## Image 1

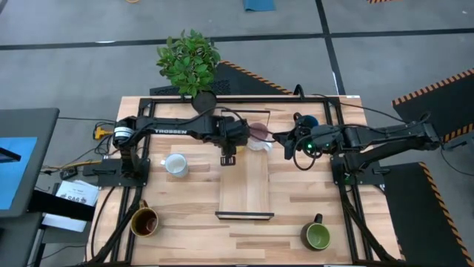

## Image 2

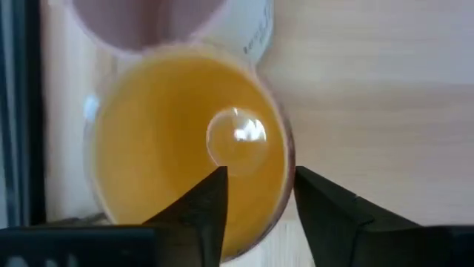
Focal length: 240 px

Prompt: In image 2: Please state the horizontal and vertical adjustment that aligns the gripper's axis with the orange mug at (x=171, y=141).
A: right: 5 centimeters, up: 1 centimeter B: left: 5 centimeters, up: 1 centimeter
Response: B

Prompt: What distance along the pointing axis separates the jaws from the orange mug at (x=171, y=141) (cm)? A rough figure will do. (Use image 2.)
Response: 2 centimeters

